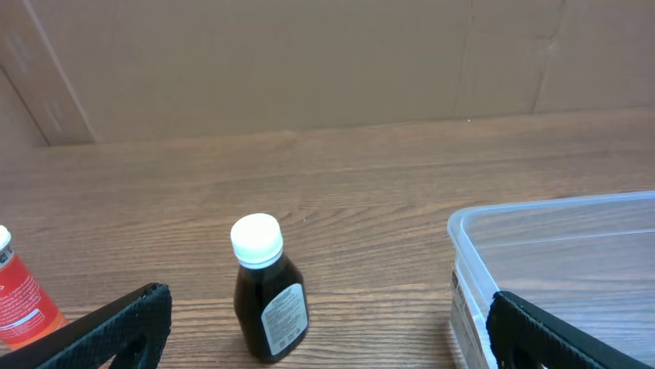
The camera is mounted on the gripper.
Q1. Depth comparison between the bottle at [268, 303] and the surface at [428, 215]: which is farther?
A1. The surface at [428, 215]

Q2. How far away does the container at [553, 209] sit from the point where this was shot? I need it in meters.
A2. 0.224 m

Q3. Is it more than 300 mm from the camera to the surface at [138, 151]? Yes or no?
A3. Yes

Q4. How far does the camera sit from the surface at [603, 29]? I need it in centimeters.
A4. 52.6 cm

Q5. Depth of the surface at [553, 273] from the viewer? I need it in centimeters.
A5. 29.2 cm

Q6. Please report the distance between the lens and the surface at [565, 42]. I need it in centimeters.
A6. 53.6 cm

